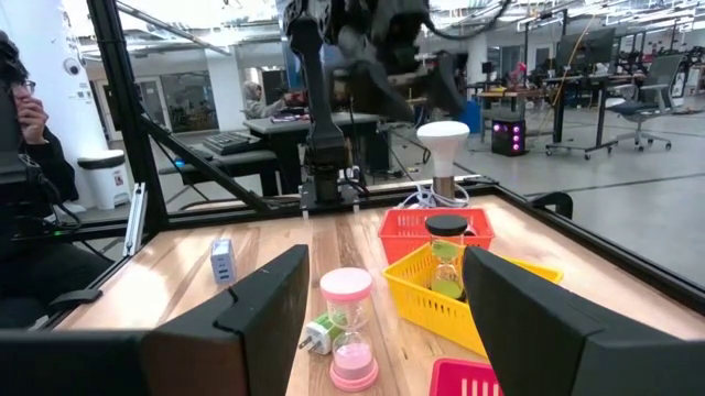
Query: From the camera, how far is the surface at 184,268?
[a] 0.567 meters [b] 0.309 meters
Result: a
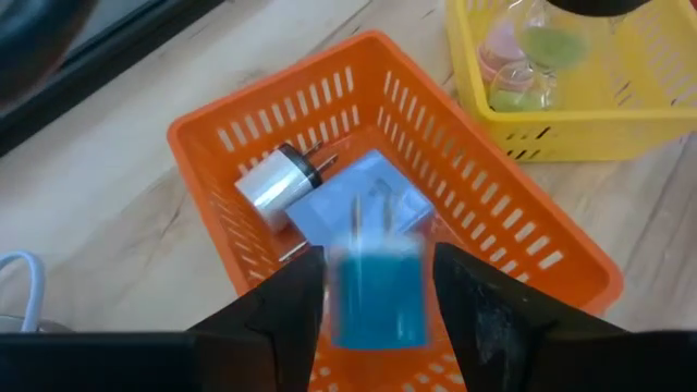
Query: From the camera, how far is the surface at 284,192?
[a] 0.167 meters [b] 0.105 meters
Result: a
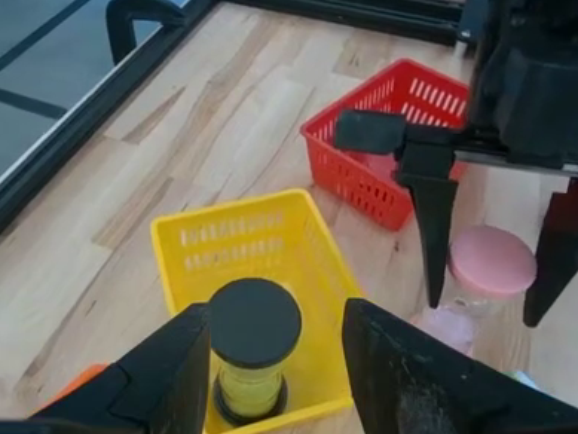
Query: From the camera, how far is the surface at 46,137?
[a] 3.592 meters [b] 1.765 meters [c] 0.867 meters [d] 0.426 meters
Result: d
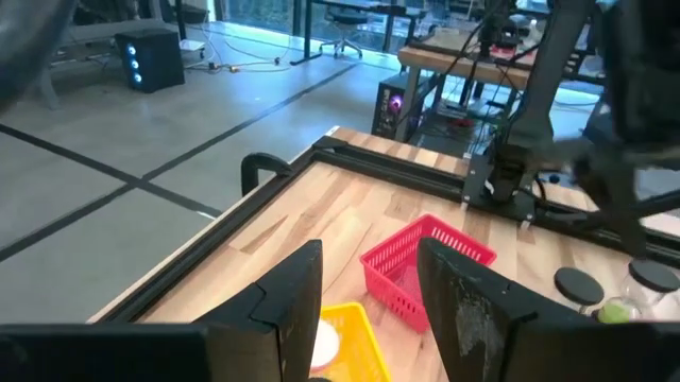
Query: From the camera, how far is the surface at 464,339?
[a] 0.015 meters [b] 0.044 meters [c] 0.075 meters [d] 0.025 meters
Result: c
